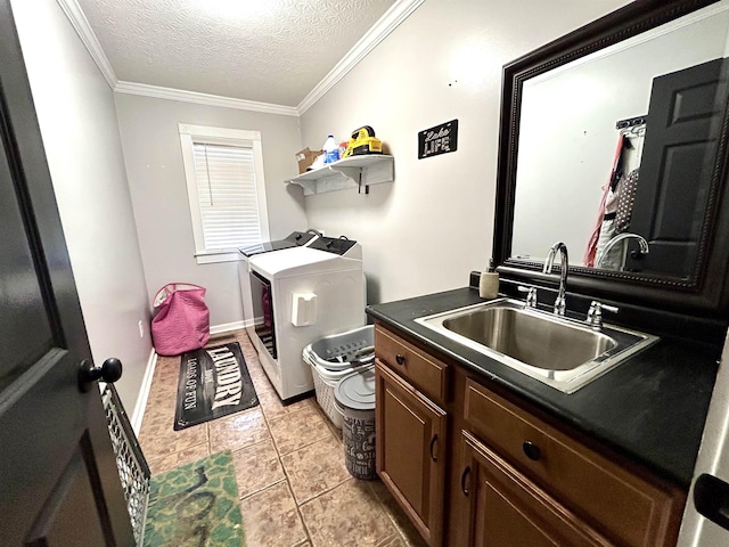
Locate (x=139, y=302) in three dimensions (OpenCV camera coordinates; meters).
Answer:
(-1.95, 0.25, 2.64)

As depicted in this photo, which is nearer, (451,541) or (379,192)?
(451,541)

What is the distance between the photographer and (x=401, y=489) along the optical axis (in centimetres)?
122

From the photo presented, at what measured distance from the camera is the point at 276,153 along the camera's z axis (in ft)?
11.2

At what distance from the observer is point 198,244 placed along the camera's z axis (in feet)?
10.6

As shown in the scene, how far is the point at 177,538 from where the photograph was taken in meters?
1.28

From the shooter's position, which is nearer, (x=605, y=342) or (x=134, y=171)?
(x=605, y=342)

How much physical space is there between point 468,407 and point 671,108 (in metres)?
1.07

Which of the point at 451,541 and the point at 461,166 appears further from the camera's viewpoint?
the point at 461,166

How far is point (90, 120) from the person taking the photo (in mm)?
1927

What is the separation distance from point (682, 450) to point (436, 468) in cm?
67

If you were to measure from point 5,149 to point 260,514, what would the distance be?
5.12 ft

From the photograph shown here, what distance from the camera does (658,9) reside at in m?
0.88

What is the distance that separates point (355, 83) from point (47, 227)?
221cm

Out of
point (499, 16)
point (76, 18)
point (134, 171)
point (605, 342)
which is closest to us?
point (605, 342)

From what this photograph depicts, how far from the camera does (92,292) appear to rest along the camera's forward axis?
1547mm

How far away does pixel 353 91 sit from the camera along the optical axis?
7.73 ft

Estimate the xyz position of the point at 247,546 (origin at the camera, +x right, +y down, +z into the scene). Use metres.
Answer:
(-0.48, 1.11, 1.24)

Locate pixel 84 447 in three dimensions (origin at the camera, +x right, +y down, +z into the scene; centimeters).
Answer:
(-67, 41, 73)

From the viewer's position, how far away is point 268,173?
3426mm

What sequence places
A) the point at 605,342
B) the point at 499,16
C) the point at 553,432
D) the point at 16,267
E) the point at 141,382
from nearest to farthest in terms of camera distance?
the point at 16,267
the point at 553,432
the point at 605,342
the point at 499,16
the point at 141,382

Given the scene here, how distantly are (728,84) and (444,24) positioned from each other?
1.17 meters

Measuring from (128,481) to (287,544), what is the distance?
74cm
